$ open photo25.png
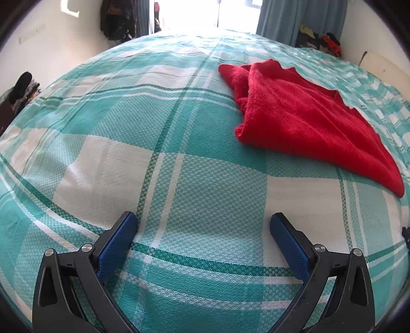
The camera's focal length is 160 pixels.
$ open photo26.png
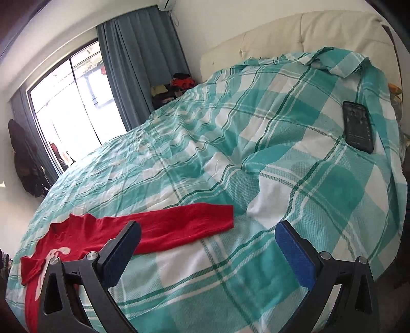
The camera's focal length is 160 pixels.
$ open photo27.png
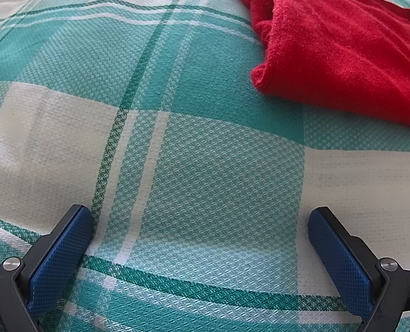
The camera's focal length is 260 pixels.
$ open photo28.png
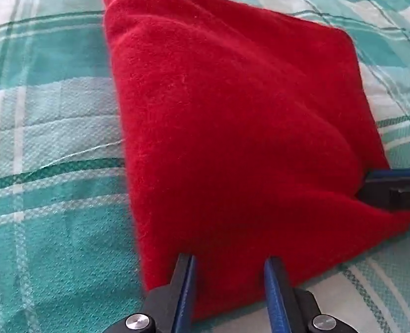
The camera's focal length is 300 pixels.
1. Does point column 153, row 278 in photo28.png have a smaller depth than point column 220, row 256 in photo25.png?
no
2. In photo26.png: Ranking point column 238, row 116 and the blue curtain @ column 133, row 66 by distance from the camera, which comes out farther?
the blue curtain @ column 133, row 66
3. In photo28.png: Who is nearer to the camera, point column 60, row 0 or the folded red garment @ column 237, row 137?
the folded red garment @ column 237, row 137
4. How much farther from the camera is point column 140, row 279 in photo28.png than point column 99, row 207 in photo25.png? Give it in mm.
33 millimetres
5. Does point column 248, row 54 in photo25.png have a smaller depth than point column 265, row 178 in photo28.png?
no
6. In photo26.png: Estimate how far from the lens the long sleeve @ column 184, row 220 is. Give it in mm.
272 millimetres
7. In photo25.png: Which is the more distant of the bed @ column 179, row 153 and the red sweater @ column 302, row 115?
the red sweater
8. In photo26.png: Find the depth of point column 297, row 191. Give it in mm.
190 millimetres
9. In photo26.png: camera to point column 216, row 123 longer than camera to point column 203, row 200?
yes
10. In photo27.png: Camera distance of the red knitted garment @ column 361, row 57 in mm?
124 millimetres
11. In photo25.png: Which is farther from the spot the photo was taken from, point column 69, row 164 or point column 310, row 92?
point column 310, row 92
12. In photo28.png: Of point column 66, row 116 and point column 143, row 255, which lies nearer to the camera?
point column 143, row 255
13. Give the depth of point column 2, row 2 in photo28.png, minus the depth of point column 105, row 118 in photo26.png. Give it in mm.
-1881 millimetres
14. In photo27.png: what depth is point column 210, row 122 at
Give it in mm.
113 millimetres
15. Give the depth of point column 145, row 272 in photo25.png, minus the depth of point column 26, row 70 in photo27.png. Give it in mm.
-42 millimetres
